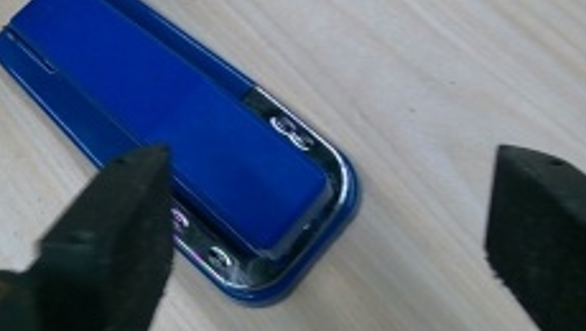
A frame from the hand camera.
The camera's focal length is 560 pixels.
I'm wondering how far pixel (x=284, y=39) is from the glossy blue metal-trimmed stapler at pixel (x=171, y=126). 5.5 cm
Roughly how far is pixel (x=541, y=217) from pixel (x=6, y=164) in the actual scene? 17.3 cm
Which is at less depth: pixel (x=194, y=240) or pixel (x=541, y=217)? Pixel (x=541, y=217)
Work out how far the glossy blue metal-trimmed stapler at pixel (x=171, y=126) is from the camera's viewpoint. 17.0 cm
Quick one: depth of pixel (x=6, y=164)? 19.0 cm
